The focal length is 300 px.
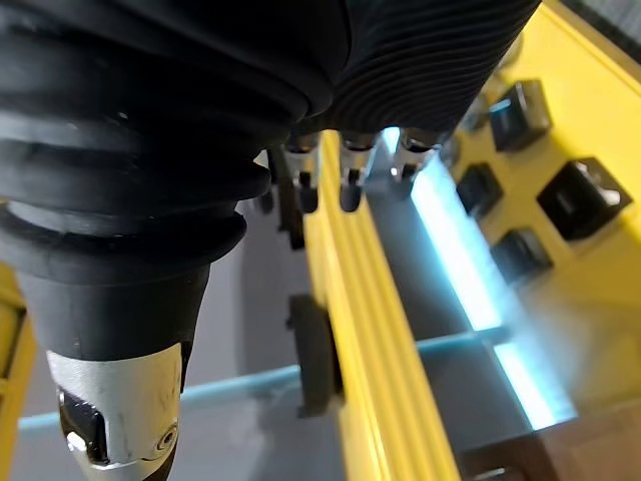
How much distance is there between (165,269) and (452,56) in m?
0.081

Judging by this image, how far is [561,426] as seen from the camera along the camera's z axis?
0.366m

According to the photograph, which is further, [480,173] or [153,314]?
[480,173]

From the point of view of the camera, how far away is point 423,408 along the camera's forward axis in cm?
26.4

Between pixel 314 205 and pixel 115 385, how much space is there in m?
0.138

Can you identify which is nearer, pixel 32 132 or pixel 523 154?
pixel 32 132

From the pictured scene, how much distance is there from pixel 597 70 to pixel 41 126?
68.7cm

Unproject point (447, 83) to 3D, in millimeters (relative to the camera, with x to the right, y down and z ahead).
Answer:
(37, -46, 82)

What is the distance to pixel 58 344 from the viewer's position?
0.203 feet

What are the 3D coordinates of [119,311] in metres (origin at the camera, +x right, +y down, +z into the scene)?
(-0.038, 0.012, 0.060)

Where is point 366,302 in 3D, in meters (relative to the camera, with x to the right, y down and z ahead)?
(0.051, 0.048, 0.294)

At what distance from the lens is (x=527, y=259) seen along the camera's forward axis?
2.091 feet

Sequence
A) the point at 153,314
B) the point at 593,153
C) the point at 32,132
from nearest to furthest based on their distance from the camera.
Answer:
the point at 32,132 < the point at 153,314 < the point at 593,153

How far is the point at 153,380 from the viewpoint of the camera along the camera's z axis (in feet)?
0.247

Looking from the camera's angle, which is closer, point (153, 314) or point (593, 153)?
point (153, 314)

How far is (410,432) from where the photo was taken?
246 millimetres

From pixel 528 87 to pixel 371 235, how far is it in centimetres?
50.9

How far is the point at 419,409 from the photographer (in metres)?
0.261

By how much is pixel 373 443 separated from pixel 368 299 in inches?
4.73

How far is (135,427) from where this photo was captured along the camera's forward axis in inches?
3.14

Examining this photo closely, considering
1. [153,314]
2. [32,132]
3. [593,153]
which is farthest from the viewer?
[593,153]

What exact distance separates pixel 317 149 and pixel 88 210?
0.371ft

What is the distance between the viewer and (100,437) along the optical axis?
77 millimetres
